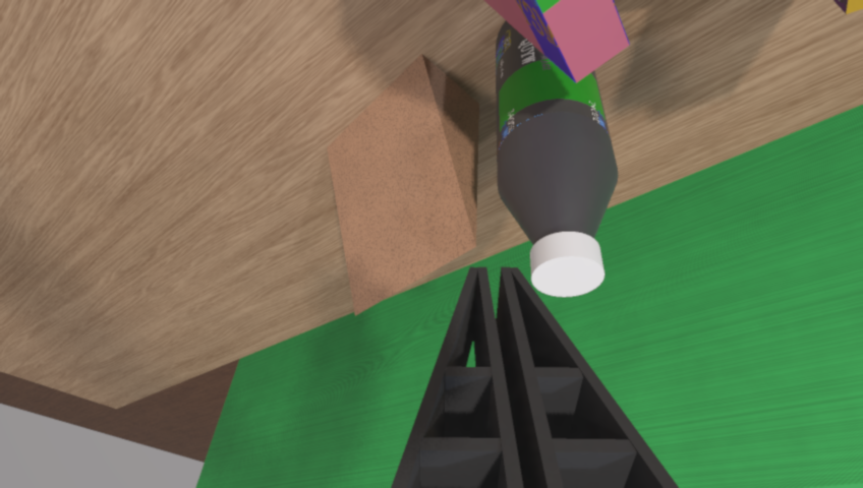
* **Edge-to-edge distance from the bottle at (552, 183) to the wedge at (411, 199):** 3.1cm
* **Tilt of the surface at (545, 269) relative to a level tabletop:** 1 deg
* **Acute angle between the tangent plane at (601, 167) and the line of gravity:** 24 deg
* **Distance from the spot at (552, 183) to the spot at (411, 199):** 12.7cm
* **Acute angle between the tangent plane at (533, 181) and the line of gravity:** 24 deg
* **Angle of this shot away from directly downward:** 52 deg
